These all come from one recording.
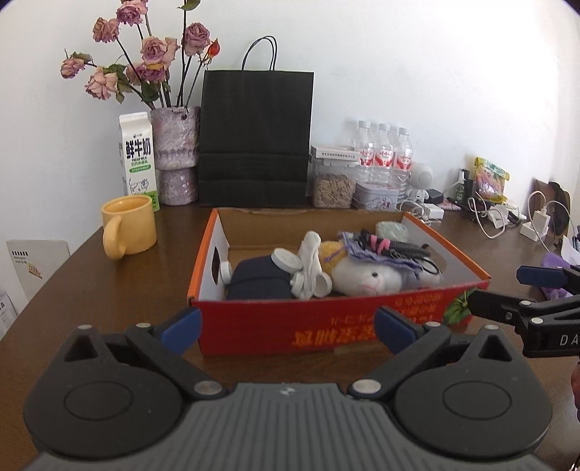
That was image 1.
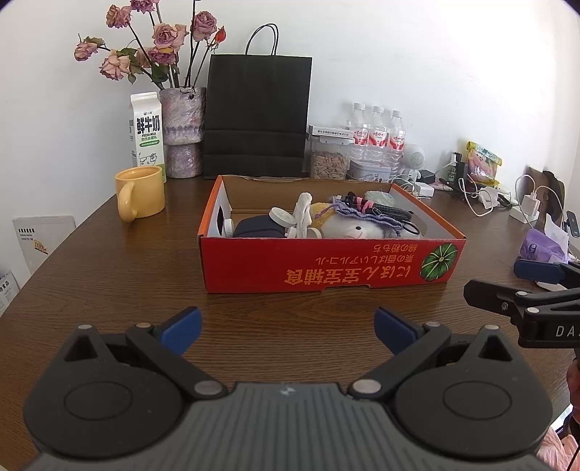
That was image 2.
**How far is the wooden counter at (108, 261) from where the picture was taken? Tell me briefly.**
About 31.5 cm.

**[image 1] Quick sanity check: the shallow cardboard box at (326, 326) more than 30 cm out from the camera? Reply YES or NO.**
NO.

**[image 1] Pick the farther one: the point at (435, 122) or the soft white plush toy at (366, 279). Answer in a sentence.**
The point at (435, 122) is further away.

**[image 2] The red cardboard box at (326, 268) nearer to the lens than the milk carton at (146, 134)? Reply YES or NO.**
YES.

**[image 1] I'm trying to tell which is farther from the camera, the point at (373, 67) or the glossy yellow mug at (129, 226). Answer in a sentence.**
The point at (373, 67) is farther.

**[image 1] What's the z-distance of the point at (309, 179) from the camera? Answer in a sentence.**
I'd estimate 65.8 cm.

